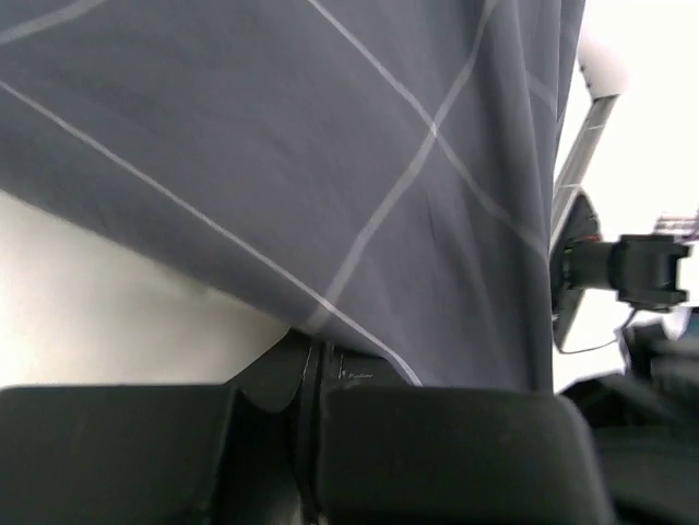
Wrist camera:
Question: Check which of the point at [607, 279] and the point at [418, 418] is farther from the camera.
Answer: My answer is the point at [607, 279].

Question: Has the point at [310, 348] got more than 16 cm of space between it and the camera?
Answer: no

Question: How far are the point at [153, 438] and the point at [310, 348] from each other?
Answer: It comes to 7.0 cm.

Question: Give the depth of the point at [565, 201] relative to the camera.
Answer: 56.6 cm, roughly.

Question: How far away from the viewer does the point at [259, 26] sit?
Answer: 14.6 cm from the camera.

